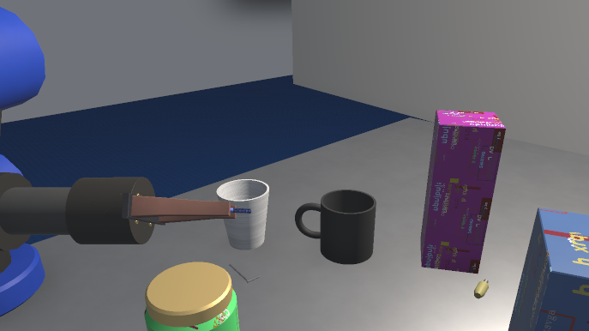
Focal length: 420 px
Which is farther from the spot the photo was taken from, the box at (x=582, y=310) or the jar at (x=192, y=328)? the jar
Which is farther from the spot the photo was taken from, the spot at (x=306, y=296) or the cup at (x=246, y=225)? the cup at (x=246, y=225)
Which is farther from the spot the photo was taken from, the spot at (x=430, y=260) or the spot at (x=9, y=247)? the spot at (x=430, y=260)
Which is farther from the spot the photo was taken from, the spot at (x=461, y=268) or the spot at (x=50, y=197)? the spot at (x=461, y=268)
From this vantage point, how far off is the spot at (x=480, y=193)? 48.8 centimetres
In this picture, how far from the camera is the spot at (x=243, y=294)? 49.9 centimetres
